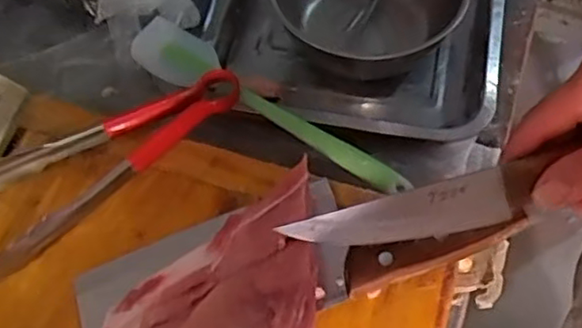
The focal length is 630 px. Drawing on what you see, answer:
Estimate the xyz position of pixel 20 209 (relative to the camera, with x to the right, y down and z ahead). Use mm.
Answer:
(-199, 33, 485)

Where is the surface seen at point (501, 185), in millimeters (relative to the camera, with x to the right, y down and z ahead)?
(125, 13, 364)

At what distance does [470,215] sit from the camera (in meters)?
0.366

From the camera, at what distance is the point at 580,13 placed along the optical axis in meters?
0.933

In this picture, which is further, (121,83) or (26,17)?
(26,17)

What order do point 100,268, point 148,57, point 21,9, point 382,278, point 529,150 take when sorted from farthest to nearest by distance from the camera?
point 21,9
point 148,57
point 100,268
point 382,278
point 529,150

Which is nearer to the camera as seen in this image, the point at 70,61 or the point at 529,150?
the point at 529,150

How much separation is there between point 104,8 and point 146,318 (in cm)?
25.1

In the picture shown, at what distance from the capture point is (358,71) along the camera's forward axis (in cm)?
52.2

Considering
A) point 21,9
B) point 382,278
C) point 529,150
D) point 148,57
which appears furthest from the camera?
point 21,9

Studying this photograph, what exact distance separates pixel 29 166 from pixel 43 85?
9.3 centimetres

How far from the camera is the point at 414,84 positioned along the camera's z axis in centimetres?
55.2

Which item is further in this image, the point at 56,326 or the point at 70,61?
the point at 70,61

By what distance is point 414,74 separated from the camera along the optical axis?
556mm

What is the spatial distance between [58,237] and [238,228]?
139 millimetres

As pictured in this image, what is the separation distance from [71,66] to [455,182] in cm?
35.6

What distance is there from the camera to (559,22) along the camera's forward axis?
3.103ft

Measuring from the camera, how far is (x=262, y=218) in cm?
42.2

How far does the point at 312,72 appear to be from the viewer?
54.5 cm

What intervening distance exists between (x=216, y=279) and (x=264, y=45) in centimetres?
24.3

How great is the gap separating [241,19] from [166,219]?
8.09 inches

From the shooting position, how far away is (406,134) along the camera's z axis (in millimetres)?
492

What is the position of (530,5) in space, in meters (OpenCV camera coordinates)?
(0.232, -0.153, 0.586)
